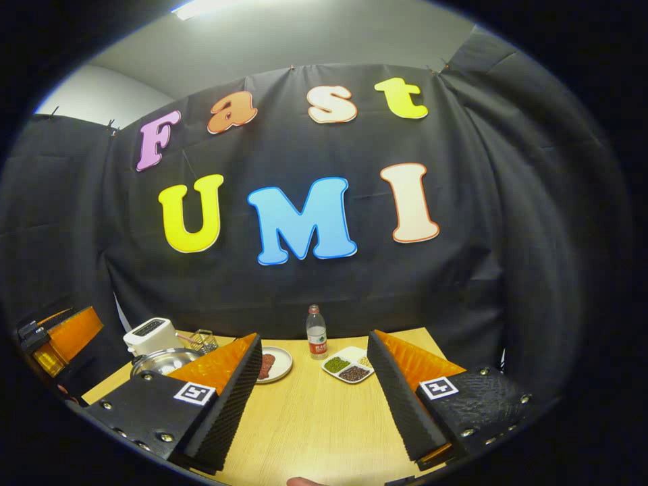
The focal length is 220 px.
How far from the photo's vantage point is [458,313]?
0.687 meters

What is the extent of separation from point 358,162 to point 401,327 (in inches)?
27.32

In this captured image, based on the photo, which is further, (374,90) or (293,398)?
(374,90)

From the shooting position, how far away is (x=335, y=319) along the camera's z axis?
29.74 inches

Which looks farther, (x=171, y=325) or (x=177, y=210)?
(x=177, y=210)

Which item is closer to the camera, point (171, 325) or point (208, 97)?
point (171, 325)

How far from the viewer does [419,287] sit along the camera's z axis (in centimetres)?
70.9

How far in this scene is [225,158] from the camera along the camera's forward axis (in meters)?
0.708

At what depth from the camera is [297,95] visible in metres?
0.659

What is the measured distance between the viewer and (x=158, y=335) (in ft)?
1.669

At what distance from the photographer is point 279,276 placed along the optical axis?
0.755 metres

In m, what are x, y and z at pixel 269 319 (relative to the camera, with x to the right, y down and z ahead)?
(-0.209, 0.339, 0.777)

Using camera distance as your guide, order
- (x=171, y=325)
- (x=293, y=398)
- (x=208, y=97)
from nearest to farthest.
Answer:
(x=293, y=398) < (x=171, y=325) < (x=208, y=97)

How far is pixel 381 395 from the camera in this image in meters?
0.415

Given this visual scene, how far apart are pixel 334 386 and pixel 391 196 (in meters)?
0.691

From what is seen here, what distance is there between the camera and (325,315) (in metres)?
0.758

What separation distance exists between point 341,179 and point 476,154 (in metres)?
0.560

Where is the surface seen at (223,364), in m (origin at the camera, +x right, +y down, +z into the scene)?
(-0.053, 0.075, 0.090)

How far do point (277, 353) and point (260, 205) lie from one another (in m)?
0.599

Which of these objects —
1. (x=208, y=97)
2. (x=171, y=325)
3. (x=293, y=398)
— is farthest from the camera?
(x=208, y=97)

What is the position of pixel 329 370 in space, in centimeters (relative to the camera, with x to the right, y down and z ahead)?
(2.3, 43.4, 54.9)

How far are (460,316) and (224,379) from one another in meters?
0.880

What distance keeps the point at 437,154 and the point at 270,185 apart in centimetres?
62.0
